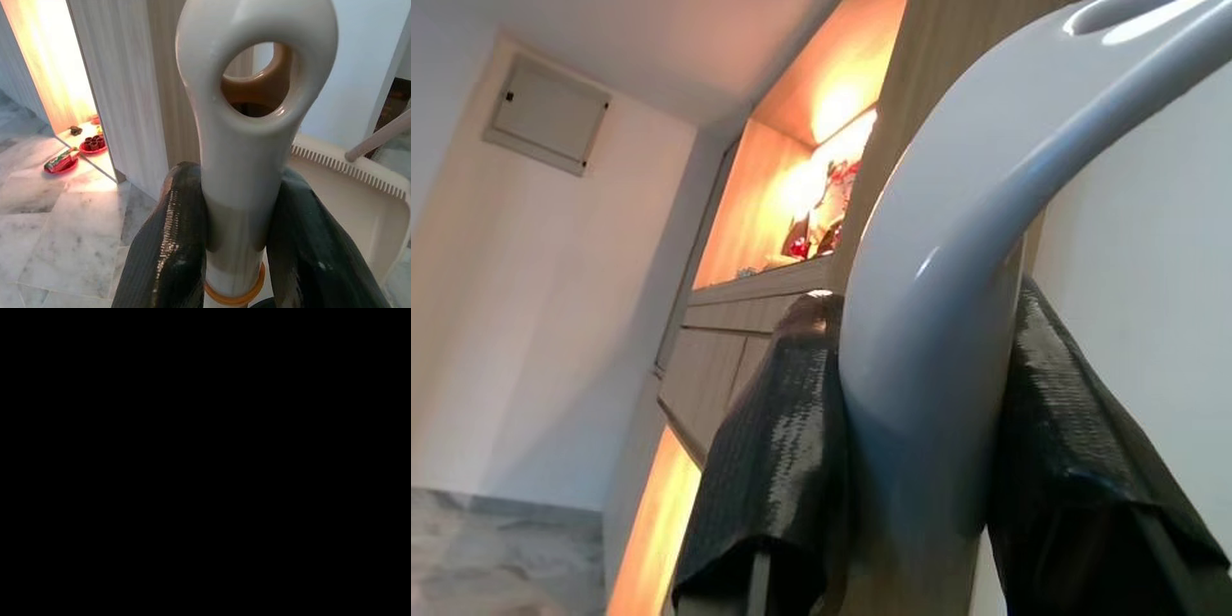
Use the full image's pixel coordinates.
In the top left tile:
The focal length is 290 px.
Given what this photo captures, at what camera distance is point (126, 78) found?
2.768 ft

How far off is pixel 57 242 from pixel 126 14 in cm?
80.5

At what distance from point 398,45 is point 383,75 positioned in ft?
0.265

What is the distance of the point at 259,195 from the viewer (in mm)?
69

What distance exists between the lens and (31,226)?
3.611 ft

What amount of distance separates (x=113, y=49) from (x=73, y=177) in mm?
736

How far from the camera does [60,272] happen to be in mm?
933

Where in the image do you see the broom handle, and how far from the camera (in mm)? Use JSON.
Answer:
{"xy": [256, 132], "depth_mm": 59}

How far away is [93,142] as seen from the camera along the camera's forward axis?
1.495m

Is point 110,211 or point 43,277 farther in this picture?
point 110,211

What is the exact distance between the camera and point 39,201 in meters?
1.213

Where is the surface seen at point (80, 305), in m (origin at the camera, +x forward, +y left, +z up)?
(0.844, 0.367, -0.447)

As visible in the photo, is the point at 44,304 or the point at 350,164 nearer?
the point at 350,164

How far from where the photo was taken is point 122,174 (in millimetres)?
1254

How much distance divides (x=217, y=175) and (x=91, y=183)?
1329mm

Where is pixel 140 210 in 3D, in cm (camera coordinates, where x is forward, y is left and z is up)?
(114.6, 25.7, -22.6)

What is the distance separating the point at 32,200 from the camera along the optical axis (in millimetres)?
1219

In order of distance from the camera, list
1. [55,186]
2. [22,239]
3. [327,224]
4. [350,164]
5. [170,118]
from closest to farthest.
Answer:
[327,224] < [350,164] < [170,118] < [22,239] < [55,186]
